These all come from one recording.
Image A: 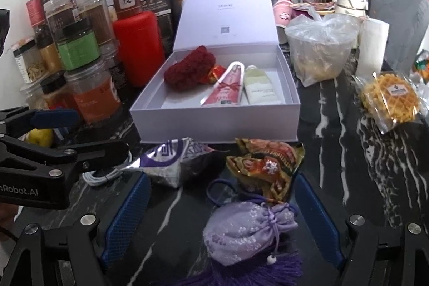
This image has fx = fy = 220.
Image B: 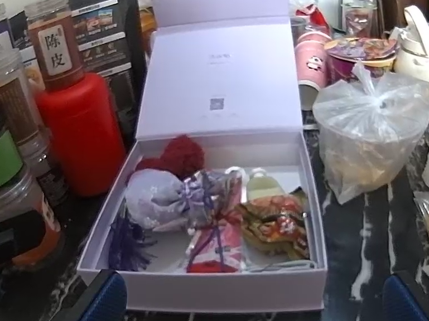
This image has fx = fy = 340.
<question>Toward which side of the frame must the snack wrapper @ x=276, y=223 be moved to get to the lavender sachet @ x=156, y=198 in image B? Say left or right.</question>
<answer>left</answer>
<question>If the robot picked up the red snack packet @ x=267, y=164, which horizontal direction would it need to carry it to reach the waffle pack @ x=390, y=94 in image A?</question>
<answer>right</answer>
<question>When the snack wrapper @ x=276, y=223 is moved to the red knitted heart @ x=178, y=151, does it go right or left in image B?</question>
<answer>left</answer>
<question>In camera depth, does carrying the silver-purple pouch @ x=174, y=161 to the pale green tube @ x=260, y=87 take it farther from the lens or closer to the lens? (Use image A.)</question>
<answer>farther</answer>
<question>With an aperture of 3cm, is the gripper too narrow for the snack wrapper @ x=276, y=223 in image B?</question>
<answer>yes</answer>
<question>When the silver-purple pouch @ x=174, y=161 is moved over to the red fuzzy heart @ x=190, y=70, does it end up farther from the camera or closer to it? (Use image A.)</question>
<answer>farther</answer>
